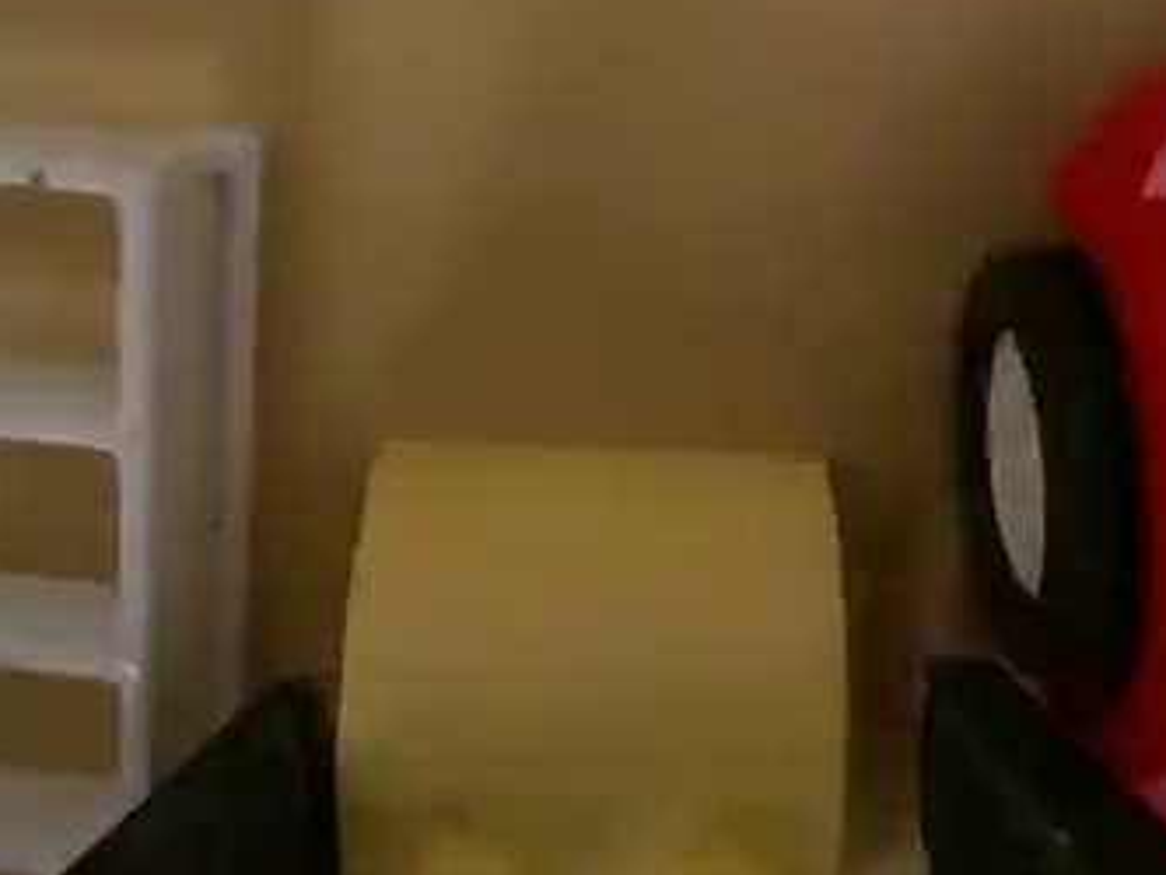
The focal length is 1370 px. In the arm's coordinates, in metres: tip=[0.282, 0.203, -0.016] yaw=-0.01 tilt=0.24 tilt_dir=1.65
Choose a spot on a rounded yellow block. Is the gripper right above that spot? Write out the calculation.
Rounded yellow block: at (590, 603)
Going straight down, the gripper lands at: (635, 743)
Offset right in the image ≈ -0.002 m
Offset up in the image ≈ 0.015 m
Image right, in the arm's axes = (cos(yaw), sin(yaw)) = (cos(-0.01), sin(-0.01)) = (1.000, -0.010)
Image up, in the arm's axes = (-sin(yaw), cos(yaw)) = (0.010, 1.000)
Move = offset right × image right + offset up × image up = -0.002 × (1.000, -0.010) + 0.015 × (0.010, 1.000) = (-0.002, 0.015) m
Target = tip + move = (0.282, 0.203) + (-0.002, 0.015) = (0.280, 0.218) m
Distance to move = √((-0.002)² + 0.015²) = 0.015 m
Lined up (within 0.02 m)? 0.015 < 0.02, so yes
